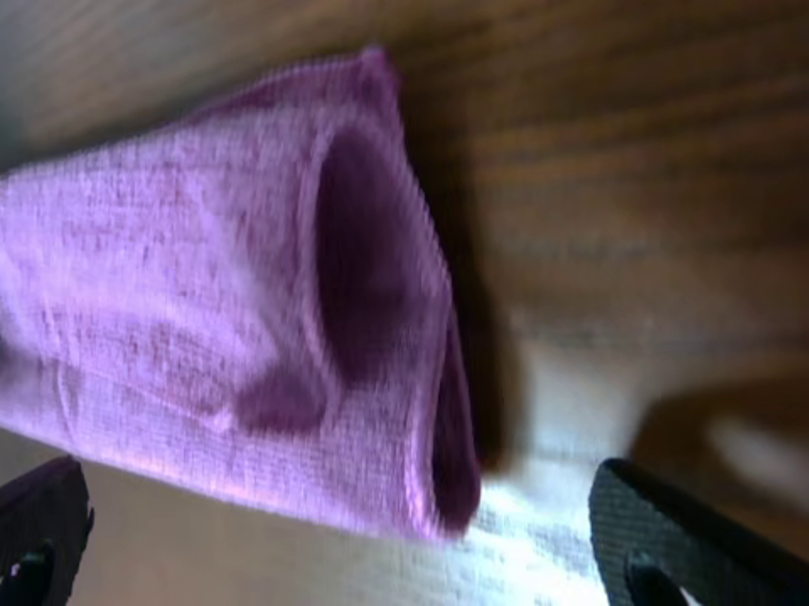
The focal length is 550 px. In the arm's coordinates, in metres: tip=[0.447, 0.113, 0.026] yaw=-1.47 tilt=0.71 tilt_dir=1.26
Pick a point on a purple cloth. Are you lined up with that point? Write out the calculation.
Purple cloth: pixel (199, 266)
Where the gripper would land if lowered vertically: (394, 459)
Offset right in the image ~ -0.050 m
Offset up in the image ~ 0.036 m
Image right, in the arm's axes = (cos(yaw), sin(yaw)) = (cos(-1.47), sin(-1.47)) = (0.101, -0.995)
Image up, in the arm's axes = (-sin(yaw), cos(yaw)) = (0.995, 0.101)
Move = offset right * image right + offset up * image up = -0.050 * (0.101, -0.995) + 0.036 * (0.995, 0.101) = (0.031, 0.053) m
New position = tip + move = (0.447, 0.113) + (0.031, 0.053) = (0.478, 0.166) m
Distance to move = sqrt(0.031**2 + 0.053**2) = 0.061 m
Lined up (within 0.02 m)? 0.061 >= 0.02, so no
